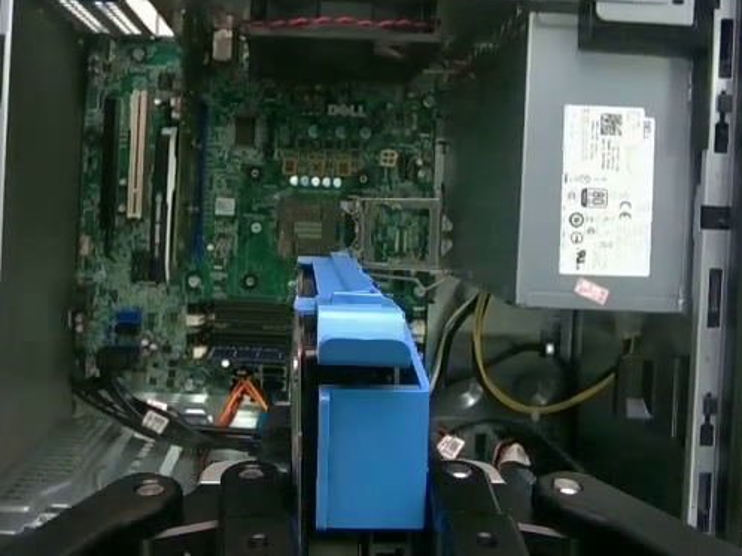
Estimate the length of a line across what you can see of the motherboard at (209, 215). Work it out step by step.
Real size ≈ 24.3 cm
Edge pixels: (83, 208), (440, 230)
Apparent size = √((440 − 83)² + (230 − 208)²) = 358 px
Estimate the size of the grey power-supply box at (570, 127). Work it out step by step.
Real size ≈ 13.5 cm
Edge pixels: (565, 308), (574, 14)
Apparent size = √((574 − 565)² + (308 − 14)²) = 294 px
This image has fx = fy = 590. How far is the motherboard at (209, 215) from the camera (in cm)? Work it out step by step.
Depth = focal length × real size ÷ apparent size = 590 × 24.3 ÷ 358 = 40.0 cm
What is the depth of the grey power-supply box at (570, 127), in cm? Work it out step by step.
Depth = focal length × real size ÷ apparent size = 590 × 13.5 ÷ 294 = 27.1 cm
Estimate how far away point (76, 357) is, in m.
0.40
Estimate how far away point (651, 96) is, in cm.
27.1
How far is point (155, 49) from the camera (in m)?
0.41
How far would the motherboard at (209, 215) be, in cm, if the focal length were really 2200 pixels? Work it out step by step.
Depth = focal length × real size ÷ apparent size = 2200 × 24.3 ÷ 358 = 149.3 cm
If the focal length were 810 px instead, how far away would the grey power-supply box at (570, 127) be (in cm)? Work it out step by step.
Depth = focal length × real size ÷ apparent size = 810 × 13.5 ÷ 294 = 37.2 cm
